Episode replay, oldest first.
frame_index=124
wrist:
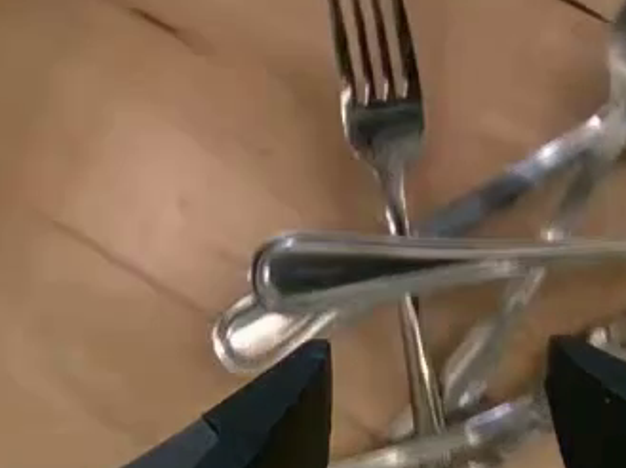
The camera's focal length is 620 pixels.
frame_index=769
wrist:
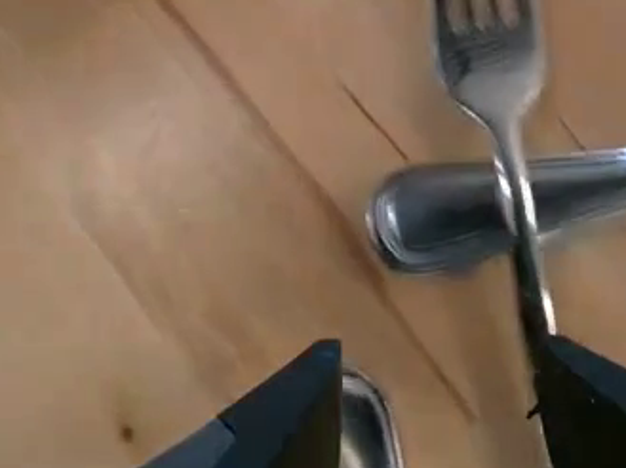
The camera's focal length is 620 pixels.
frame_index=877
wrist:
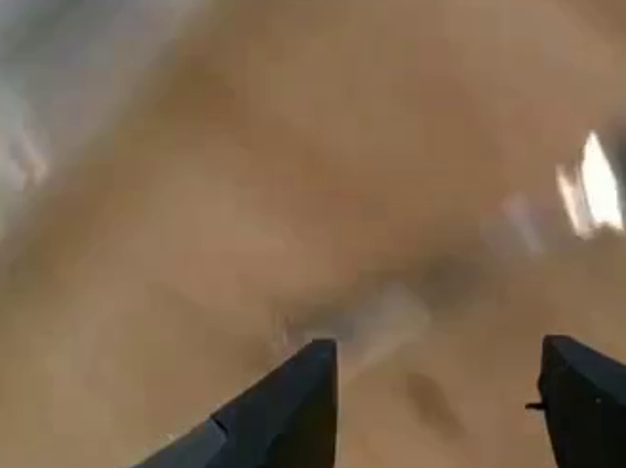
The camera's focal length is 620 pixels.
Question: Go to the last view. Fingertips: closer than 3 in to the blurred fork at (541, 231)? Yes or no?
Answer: no

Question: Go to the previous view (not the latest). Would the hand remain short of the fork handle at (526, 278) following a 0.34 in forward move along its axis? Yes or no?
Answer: yes

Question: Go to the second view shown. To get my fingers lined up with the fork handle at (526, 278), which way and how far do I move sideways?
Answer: For the fork handle at (526, 278): 0.7 in to the right.

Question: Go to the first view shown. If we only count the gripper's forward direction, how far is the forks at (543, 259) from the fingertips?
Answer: 2.0 in from the fingertips.

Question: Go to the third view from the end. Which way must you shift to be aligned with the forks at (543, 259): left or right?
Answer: For the forks at (543, 259), it's right.

